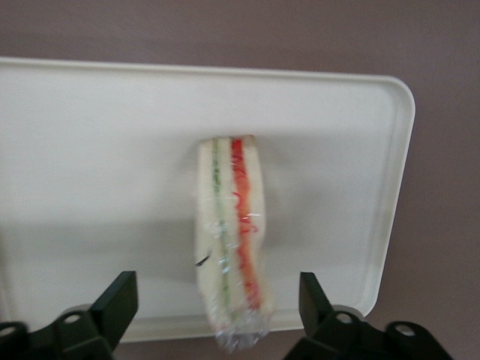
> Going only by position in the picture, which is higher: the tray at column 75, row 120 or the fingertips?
The tray at column 75, row 120
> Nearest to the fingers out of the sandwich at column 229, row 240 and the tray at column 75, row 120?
The sandwich
